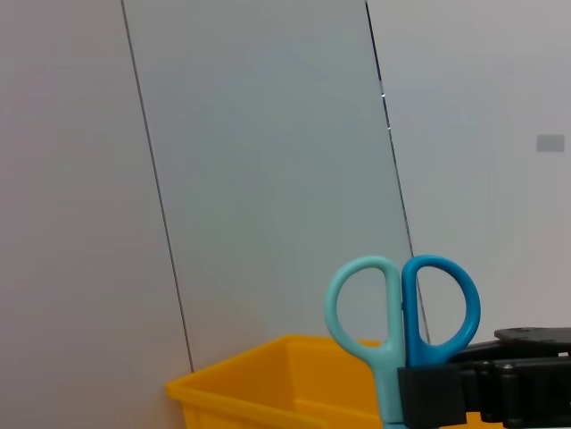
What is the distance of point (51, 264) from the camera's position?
1.298ft

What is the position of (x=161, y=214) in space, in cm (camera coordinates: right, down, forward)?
(-10.1, -0.1, 47.0)

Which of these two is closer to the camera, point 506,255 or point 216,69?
point 216,69

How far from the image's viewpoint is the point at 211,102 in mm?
530

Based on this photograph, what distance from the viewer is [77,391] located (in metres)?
0.40

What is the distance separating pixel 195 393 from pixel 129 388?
0.06 metres

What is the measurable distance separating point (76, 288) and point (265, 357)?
0.19 m

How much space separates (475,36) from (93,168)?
0.50 metres

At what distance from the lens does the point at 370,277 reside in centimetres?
69.2

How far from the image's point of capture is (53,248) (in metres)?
0.40

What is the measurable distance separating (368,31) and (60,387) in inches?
23.78

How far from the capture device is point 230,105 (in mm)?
548

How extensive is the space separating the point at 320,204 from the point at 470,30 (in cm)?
29.4

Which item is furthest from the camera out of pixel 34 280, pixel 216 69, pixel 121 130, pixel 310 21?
pixel 310 21

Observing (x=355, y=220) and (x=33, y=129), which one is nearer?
(x=33, y=129)

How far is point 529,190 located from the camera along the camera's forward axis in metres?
0.67

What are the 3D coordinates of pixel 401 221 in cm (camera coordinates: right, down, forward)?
(17.3, 0.7, 77.0)

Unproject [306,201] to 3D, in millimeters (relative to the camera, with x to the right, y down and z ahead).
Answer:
(31, -17, 617)

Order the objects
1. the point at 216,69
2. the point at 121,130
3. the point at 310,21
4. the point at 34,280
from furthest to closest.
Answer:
1. the point at 310,21
2. the point at 216,69
3. the point at 121,130
4. the point at 34,280

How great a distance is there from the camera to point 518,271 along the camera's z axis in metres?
0.69

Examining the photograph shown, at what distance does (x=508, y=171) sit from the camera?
0.68m

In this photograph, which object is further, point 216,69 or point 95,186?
point 216,69

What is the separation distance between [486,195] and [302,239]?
0.27 m
